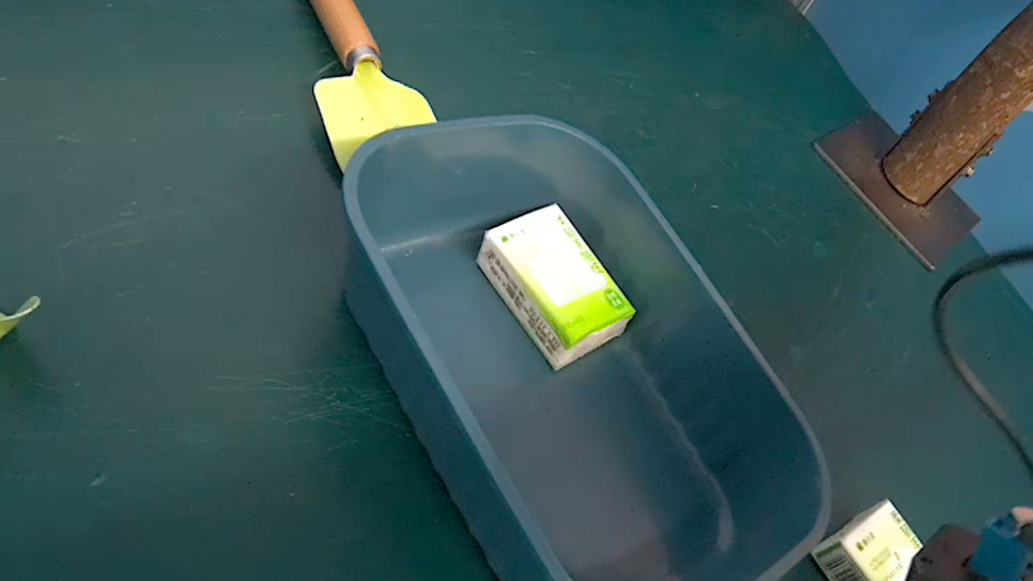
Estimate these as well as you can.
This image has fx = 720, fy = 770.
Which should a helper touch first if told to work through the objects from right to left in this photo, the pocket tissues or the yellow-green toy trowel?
the pocket tissues
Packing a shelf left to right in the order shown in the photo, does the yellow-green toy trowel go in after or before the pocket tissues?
before
